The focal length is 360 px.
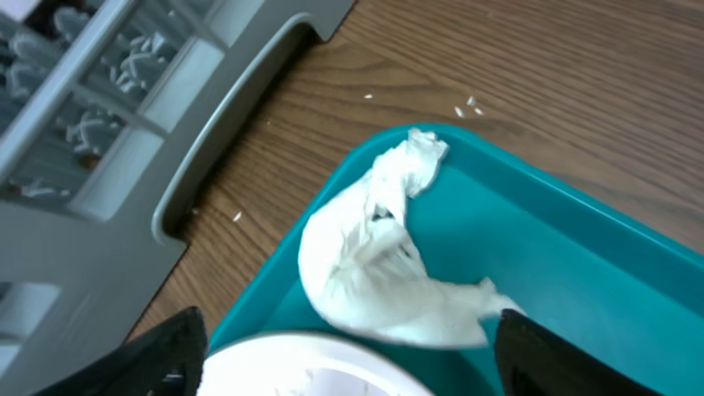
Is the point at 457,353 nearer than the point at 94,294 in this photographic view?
Yes

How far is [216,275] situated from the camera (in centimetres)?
21.0

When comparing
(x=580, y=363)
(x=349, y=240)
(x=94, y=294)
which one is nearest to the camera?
(x=580, y=363)

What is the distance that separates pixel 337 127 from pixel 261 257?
89 millimetres

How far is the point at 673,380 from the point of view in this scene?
0.447ft

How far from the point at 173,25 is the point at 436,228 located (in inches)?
6.02

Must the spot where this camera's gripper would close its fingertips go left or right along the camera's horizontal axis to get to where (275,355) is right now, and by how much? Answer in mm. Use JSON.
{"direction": "left", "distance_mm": 34}

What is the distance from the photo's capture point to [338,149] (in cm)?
21.0

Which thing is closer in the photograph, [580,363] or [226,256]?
[580,363]

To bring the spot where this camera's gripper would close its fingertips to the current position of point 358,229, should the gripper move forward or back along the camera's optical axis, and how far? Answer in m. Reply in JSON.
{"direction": "forward", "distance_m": 0.065}

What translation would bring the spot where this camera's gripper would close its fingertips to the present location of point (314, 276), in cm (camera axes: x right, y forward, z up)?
(-1.5, 6.5, -0.1)

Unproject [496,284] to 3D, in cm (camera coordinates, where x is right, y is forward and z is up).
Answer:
(6.8, 16.3, -4.0)

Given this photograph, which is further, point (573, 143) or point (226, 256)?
point (226, 256)

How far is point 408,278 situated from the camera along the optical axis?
0.155 m

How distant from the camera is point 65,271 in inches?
6.52

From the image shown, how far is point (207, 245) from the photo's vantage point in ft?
0.714

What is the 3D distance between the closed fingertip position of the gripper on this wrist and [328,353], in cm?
7.2

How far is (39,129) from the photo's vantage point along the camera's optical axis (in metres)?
0.133

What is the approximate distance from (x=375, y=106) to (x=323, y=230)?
0.292ft

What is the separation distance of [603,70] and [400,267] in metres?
0.144

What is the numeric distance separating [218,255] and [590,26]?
242 millimetres

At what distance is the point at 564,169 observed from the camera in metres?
0.171

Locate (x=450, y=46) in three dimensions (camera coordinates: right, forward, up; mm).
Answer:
(59, 207, 87)

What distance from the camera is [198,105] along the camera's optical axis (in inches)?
7.15

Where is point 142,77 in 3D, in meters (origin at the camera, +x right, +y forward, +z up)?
(-0.091, 0.156, 0.052)

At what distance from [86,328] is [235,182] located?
0.367ft

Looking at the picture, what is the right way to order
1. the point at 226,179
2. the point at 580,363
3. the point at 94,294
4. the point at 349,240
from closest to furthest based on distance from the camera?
1. the point at 580,363
2. the point at 349,240
3. the point at 94,294
4. the point at 226,179
